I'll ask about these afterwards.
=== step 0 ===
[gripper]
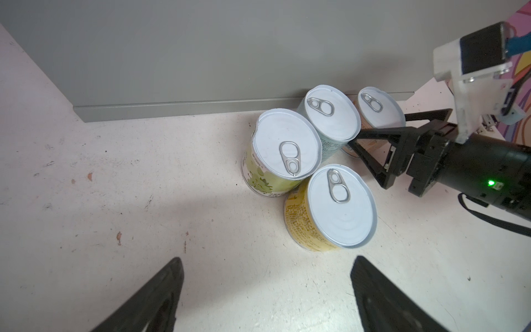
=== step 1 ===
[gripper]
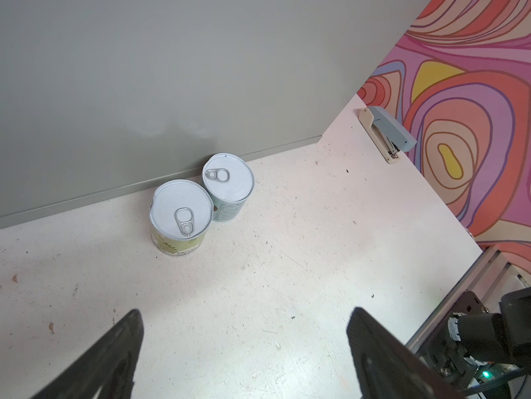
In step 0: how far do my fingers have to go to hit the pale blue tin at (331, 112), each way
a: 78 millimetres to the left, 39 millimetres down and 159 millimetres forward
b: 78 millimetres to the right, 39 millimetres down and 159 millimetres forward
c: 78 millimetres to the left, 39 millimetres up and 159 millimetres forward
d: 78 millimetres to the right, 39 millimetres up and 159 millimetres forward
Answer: d
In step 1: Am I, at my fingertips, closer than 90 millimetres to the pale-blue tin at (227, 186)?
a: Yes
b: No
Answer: b
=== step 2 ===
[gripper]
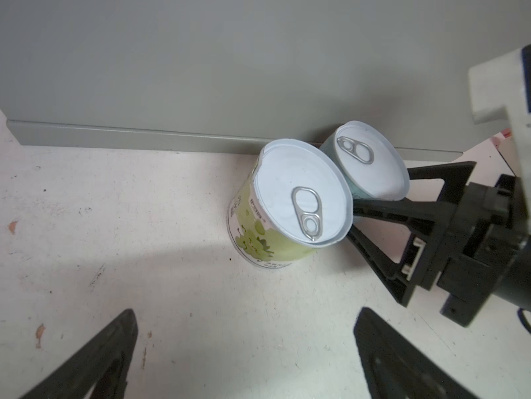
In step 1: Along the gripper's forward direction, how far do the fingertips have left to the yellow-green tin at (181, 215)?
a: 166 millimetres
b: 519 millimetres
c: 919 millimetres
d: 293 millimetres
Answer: a
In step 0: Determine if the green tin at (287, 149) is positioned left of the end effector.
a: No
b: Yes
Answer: a
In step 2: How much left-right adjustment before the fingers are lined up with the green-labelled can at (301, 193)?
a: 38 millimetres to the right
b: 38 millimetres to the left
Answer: a
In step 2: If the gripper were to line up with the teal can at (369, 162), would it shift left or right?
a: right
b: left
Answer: a
